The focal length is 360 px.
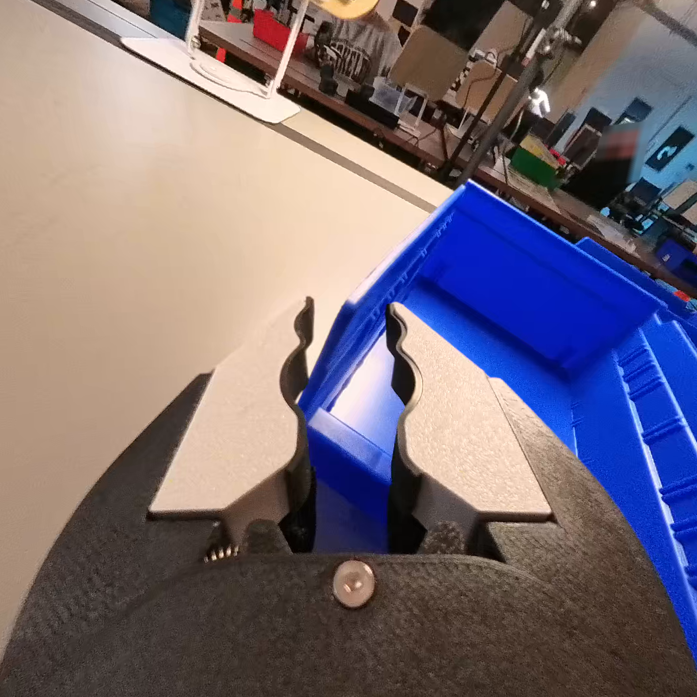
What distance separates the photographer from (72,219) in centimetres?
23.5

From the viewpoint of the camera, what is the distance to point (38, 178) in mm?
247

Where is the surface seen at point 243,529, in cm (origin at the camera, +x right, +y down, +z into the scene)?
(-1.9, 3.3, 6.5)

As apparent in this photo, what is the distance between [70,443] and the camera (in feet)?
0.50

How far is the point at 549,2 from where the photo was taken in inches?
47.93

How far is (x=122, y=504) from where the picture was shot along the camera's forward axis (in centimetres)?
6.6

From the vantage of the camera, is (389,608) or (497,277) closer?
(389,608)

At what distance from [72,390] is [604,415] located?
354mm

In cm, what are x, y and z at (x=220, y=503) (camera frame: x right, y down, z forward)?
(-2.3, 2.8, 6.6)

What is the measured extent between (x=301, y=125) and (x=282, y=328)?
57.1cm

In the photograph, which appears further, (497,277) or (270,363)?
(497,277)

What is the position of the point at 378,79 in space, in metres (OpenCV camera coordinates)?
(0.149, -1.359, 1.756)

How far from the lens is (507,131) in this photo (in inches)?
85.38

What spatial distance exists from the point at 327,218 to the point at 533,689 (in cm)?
39.1

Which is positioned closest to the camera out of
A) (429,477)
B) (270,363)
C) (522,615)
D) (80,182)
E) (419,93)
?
(522,615)

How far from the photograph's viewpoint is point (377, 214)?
0.45 metres

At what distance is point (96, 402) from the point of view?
16.8 cm

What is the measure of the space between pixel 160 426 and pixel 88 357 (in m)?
0.13

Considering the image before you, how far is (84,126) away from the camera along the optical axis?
31.0 centimetres

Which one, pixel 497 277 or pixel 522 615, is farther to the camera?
pixel 497 277

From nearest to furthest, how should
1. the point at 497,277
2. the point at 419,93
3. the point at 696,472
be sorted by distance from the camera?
the point at 696,472
the point at 497,277
the point at 419,93

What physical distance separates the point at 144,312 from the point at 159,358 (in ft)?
0.12
